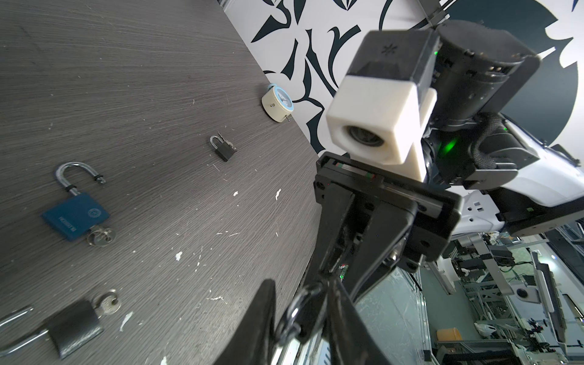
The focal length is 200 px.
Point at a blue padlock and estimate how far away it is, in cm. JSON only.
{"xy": [76, 217], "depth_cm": 21.0}
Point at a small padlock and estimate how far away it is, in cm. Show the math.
Pixel: (226, 148)
Edges: (211, 136), (231, 155)
Size in pixels = sqrt((231 - 211)^2 + (155 - 136)^2) = 28 px
Actual size ≈ 5.5 cm
Distance = focal length * actual size / size in pixels = 200 * 5.5 / 28 = 39.3 cm
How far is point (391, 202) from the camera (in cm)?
12.7
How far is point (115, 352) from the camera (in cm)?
20.1
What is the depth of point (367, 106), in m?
0.078
